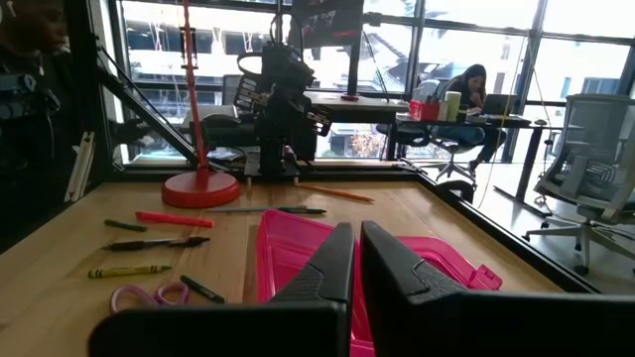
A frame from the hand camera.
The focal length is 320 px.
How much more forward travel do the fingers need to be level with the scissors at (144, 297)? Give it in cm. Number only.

18.8

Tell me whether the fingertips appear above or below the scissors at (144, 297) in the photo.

Above.

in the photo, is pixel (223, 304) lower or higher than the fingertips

Lower.

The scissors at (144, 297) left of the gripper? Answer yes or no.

Yes.

